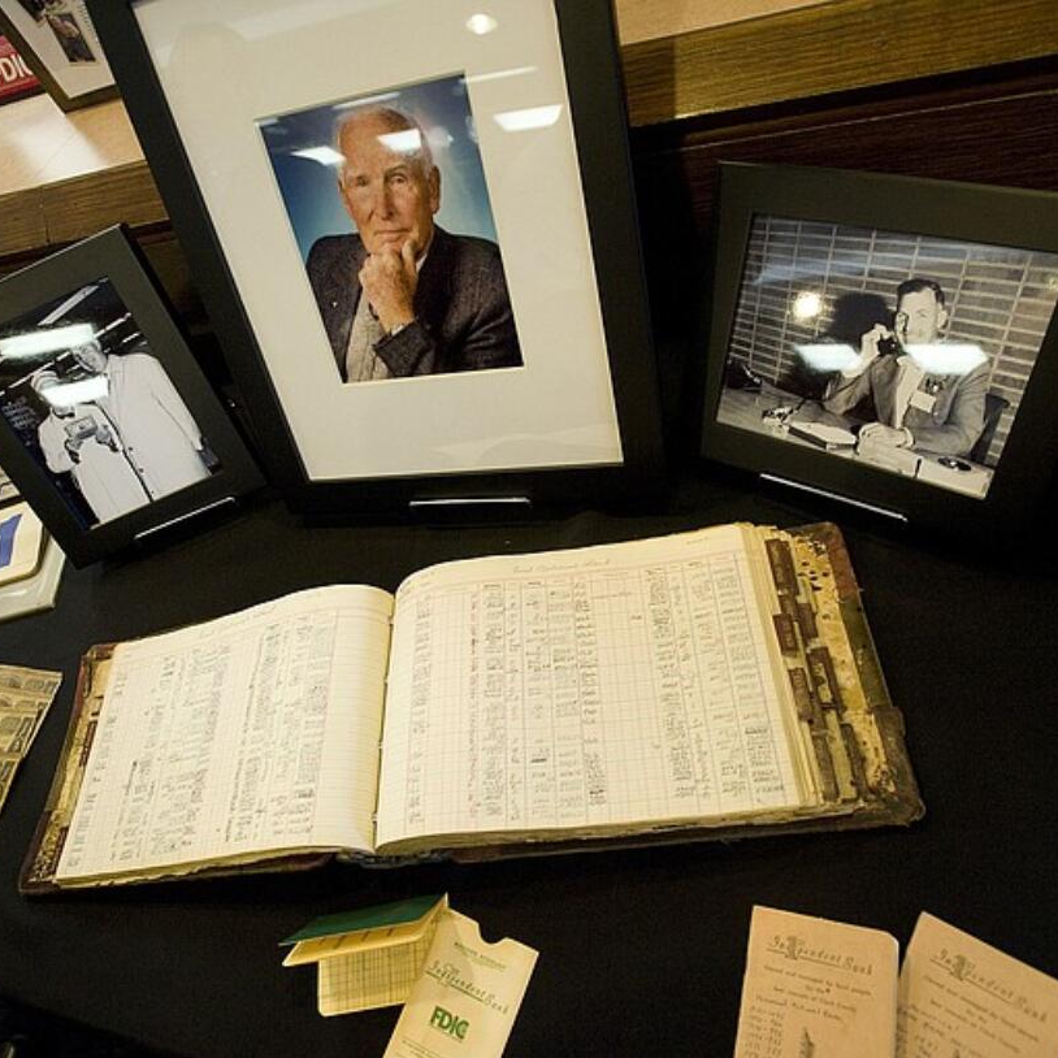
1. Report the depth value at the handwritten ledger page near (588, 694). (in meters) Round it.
That's 0.72 m.
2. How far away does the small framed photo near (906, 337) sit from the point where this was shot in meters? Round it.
It's about 0.72 m away.
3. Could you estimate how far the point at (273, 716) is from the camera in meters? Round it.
The camera is 0.77 m from the point at (273, 716).
